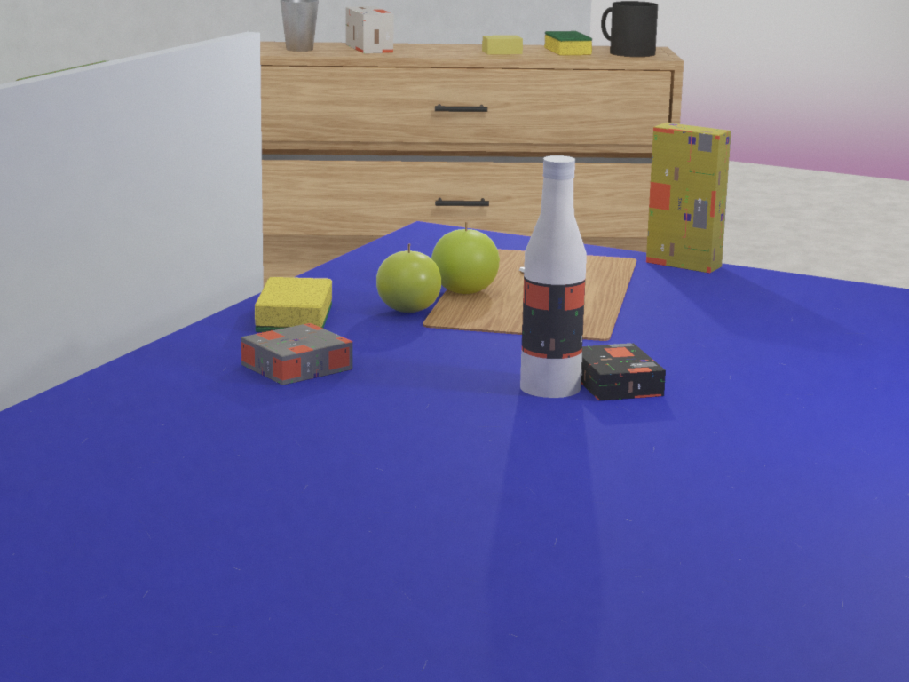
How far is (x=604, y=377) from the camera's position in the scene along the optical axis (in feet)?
5.599

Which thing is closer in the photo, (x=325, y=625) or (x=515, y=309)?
(x=325, y=625)

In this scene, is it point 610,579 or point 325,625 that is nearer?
point 325,625

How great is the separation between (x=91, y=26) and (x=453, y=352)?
4.100 meters

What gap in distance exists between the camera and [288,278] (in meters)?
1.991

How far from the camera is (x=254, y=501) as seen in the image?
4.793 feet

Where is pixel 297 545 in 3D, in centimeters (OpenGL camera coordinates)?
(-12.3, -16.0, -137.9)

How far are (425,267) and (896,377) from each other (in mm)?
519

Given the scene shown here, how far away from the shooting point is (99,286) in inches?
86.23

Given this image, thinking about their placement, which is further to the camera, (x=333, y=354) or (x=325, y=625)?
(x=333, y=354)

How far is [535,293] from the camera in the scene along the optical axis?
169.5 centimetres

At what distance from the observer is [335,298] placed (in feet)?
6.659

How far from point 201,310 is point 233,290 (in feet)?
0.266

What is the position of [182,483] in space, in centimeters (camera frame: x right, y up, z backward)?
(-23.1, -12.1, -149.4)

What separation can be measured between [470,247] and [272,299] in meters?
0.247

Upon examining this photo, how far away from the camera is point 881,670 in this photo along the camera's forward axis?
47.37 inches

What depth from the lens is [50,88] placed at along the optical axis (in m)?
2.045

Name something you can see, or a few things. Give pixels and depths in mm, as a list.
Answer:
- bottle (554, 290): 1687 mm
- box (688, 196): 2156 mm
